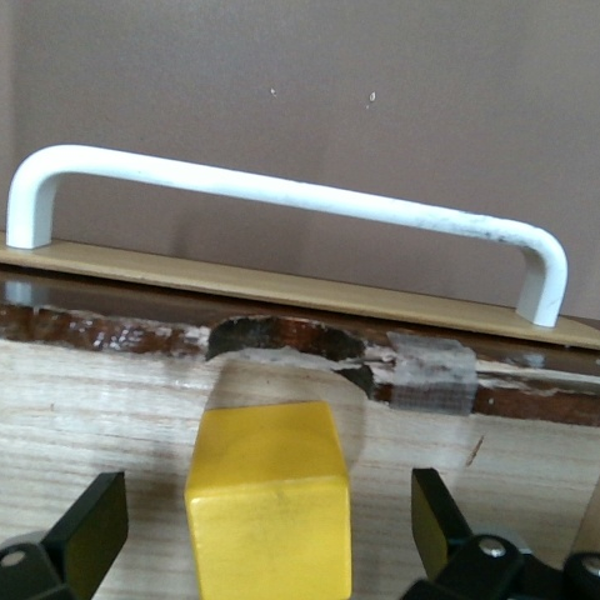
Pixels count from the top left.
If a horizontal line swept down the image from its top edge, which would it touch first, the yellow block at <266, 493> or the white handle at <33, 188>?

the white handle

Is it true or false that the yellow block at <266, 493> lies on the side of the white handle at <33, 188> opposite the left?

true

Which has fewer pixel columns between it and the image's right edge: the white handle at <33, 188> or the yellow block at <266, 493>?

the yellow block

